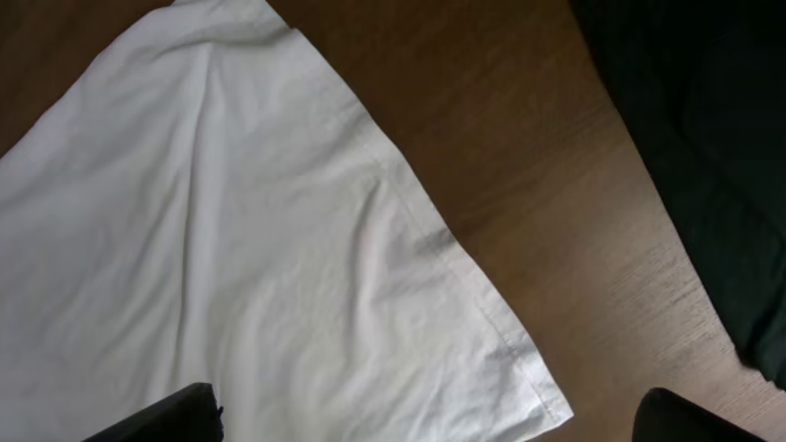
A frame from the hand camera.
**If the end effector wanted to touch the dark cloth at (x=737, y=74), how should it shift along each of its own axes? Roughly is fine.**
0.22 m to the right, then 0.05 m up, then 0.27 m forward

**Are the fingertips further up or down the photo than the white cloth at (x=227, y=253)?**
down

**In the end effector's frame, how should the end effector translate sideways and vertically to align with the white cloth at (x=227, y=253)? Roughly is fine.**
0.16 m to the left, then 0.08 m down

